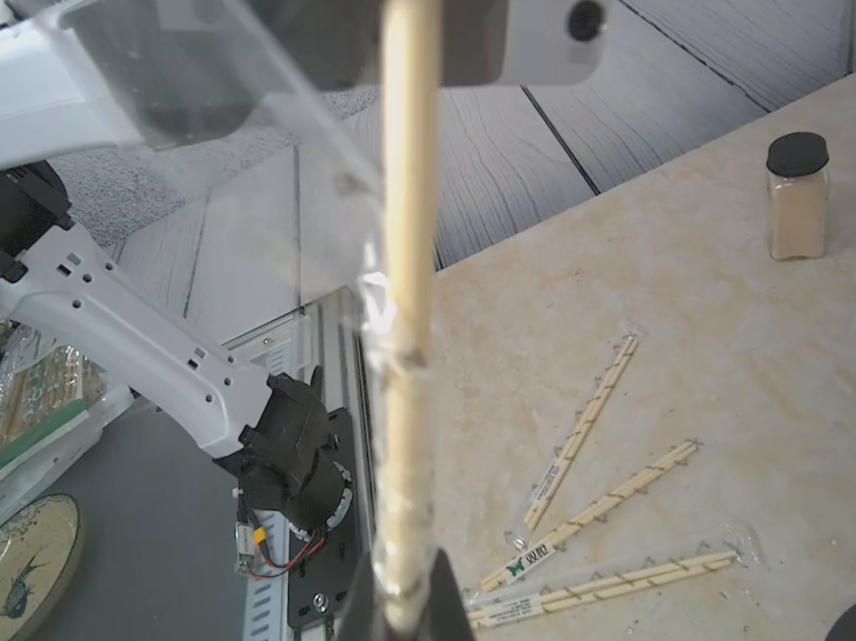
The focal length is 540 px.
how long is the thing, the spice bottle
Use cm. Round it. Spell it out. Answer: eleven centimetres
